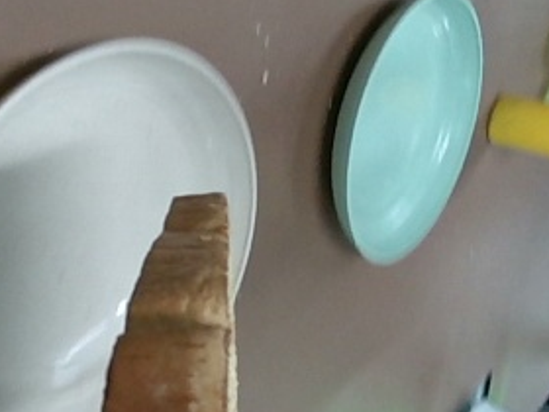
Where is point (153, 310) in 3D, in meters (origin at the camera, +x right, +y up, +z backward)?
(-0.021, -0.018, -0.129)

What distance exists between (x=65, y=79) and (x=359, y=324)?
409mm

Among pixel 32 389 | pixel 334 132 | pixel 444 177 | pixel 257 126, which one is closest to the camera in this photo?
pixel 32 389

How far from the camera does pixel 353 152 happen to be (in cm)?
54.7

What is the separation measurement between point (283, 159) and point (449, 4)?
0.634ft

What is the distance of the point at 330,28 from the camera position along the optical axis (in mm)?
489

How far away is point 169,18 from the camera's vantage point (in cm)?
36.8

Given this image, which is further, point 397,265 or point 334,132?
point 397,265

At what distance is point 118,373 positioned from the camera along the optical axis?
4.67 inches

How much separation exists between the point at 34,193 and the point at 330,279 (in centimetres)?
30.9

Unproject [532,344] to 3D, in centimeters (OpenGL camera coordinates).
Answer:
(41.9, -22.7, -125.4)

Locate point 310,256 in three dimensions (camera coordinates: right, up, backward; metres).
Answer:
(0.025, -0.036, -0.551)

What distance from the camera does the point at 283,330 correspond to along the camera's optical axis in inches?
21.58

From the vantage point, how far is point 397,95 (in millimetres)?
577

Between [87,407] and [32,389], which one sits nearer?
[32,389]

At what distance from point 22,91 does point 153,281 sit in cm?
18.3

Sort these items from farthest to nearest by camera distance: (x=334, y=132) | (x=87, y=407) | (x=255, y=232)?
(x=334, y=132) → (x=255, y=232) → (x=87, y=407)

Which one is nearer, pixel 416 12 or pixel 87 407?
pixel 87 407

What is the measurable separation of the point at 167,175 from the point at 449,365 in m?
0.617

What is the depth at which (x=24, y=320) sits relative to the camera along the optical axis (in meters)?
0.336

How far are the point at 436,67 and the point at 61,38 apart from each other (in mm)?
365

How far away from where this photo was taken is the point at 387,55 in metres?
0.543

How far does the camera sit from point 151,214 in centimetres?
38.9
